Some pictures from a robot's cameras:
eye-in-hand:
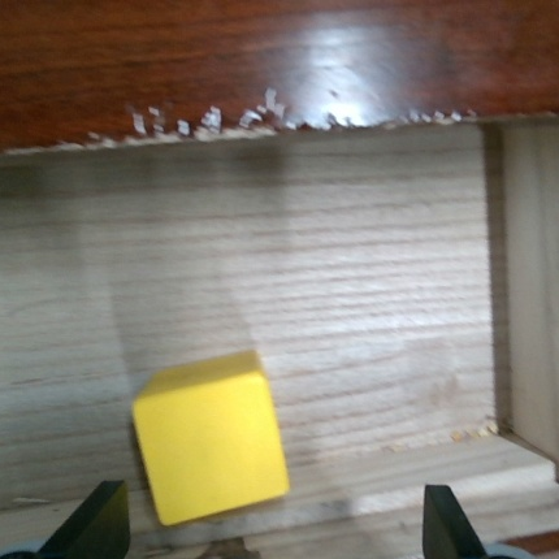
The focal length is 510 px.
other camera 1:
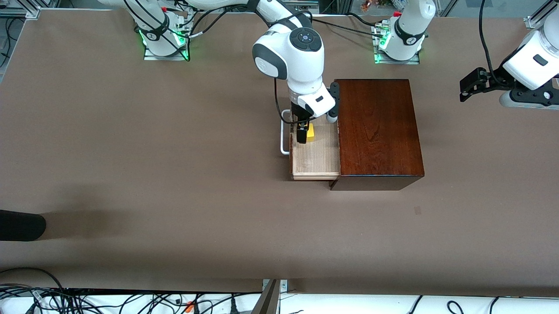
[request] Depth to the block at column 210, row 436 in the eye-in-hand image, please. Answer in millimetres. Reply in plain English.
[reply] Seen from the camera, the block at column 210, row 436 in the eye-in-hand image lies at a depth of 184 mm.
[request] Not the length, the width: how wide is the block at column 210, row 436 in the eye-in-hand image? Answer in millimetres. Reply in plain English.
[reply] To grasp the block at column 210, row 436 in the eye-in-hand image, the gripper must open about 51 mm.
